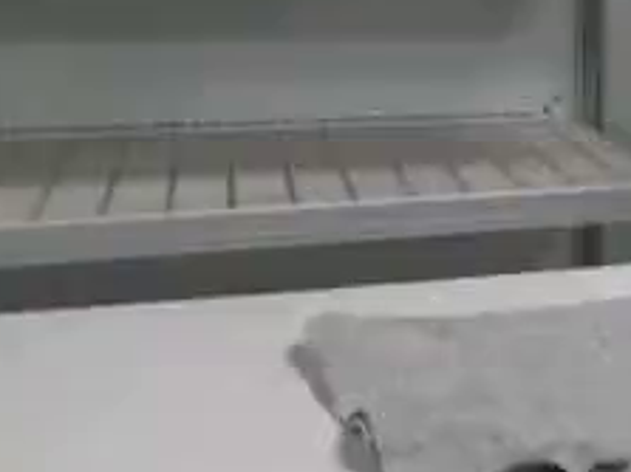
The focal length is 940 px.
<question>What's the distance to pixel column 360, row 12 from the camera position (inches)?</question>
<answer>roughly 46.7 inches</answer>
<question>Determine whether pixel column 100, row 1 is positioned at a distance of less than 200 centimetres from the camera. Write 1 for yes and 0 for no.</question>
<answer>1</answer>
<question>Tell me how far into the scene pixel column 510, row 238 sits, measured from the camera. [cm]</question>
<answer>roughly 125.3 centimetres</answer>
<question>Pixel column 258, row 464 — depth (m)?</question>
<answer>roughly 0.364 metres</answer>
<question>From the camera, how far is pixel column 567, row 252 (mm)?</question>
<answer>roughly 1255 millimetres</answer>
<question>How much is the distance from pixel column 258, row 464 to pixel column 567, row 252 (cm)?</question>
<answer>roughly 96.6 centimetres</answer>
